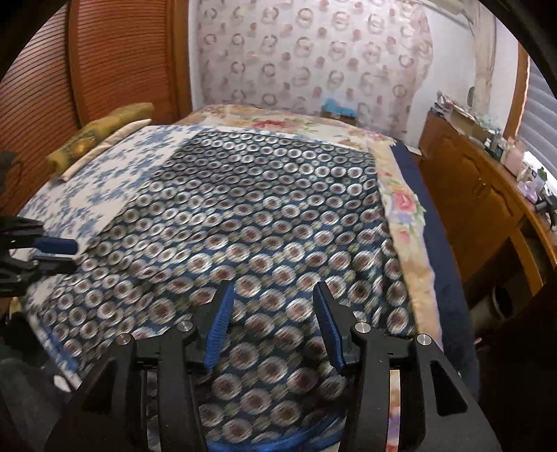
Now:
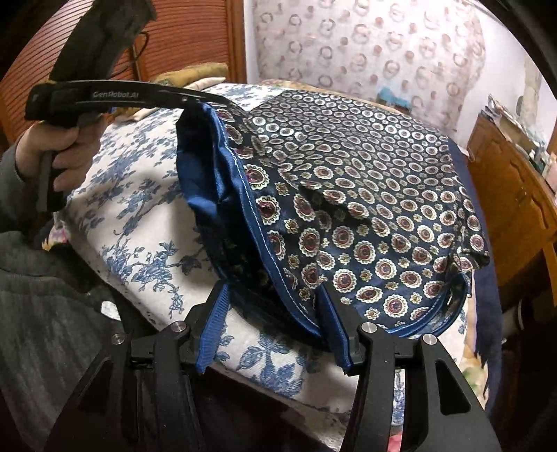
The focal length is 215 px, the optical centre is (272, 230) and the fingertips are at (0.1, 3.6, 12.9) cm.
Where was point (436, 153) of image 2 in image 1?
[360, 193]
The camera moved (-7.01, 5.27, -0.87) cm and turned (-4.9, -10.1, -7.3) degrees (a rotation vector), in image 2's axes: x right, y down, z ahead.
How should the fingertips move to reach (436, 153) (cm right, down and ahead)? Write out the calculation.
Same point in image 1: (360, 193)
Lens distortion: too large to triangulate
Estimated depth ≈ 19.4 cm
Right of the camera ≈ 20.1 cm
Down from the camera ≈ -9.4 cm
From the fingertips = (right, down, depth) - fingertips = (20.1, -9.4, 19.4) - (0.1, 3.6, 12.9) = (20.0, -13.0, 6.5) cm
Between the fingers? no
